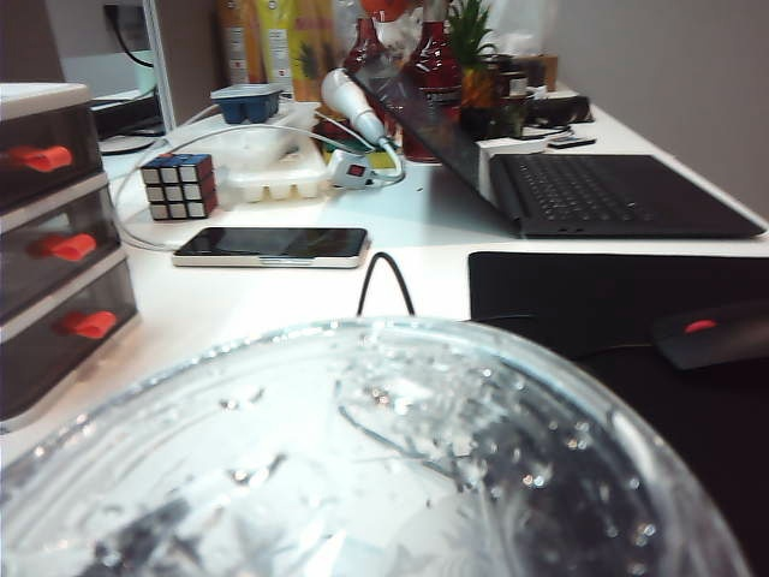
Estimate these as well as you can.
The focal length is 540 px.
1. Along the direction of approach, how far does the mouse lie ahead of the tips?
Roughly 196 mm.
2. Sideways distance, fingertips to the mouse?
195 mm right or so.
